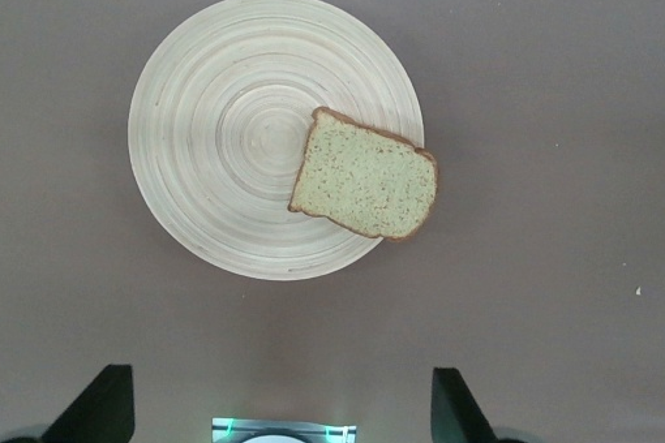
Measure the sideways offset of the plate @ <228, 121> from the jaws. [inches] A rough figure will do. Just the number. Use signs: + is left.
3
How far in the gripper's pointing direction does the plate @ <228, 121> lie beyond the fingertips, in inches? A rough figure will do. Just the number.
15
As seen by the hand camera, should the hand move up or down to line up on the plate @ <228, 121>?
up
